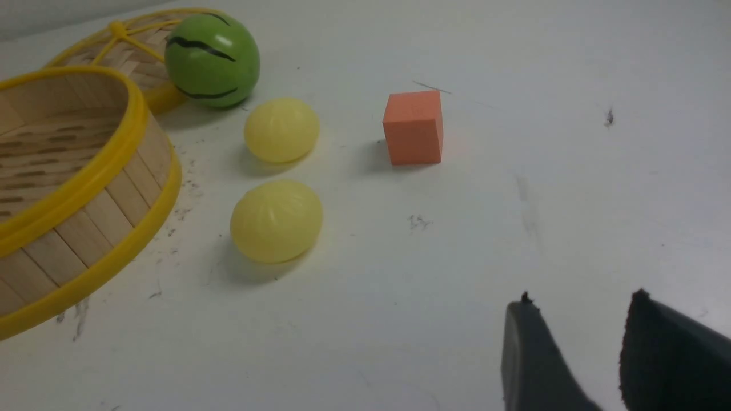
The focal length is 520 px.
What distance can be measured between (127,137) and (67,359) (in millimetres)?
135

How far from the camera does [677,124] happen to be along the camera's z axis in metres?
0.331

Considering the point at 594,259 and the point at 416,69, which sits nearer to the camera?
the point at 594,259

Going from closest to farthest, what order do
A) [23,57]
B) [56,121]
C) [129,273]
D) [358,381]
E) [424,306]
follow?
[358,381], [424,306], [129,273], [56,121], [23,57]

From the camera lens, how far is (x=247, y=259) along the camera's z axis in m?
0.316

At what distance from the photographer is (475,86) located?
408 millimetres

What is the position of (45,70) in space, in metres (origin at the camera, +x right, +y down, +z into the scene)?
(-0.267, -0.117, 0.420)

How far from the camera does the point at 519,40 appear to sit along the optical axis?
1.465 feet

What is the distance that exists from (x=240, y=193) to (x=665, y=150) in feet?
0.904

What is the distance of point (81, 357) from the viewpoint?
28.5 cm

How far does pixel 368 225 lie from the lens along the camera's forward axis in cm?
31.8

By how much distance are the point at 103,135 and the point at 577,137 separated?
1.142ft

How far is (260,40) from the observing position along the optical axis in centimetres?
55.1

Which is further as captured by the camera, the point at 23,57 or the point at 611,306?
the point at 23,57

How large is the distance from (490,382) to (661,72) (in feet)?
0.899

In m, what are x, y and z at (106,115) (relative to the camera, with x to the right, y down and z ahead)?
(-0.219, -0.081, 0.422)

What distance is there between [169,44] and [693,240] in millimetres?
390

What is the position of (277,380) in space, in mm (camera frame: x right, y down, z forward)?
(-48, 80, 252)

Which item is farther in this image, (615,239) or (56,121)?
(56,121)

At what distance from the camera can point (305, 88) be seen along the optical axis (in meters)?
0.458

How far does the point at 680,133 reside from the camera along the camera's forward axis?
32.4 centimetres

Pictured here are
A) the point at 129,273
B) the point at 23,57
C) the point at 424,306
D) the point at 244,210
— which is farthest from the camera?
the point at 23,57

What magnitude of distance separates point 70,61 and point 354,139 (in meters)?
0.338
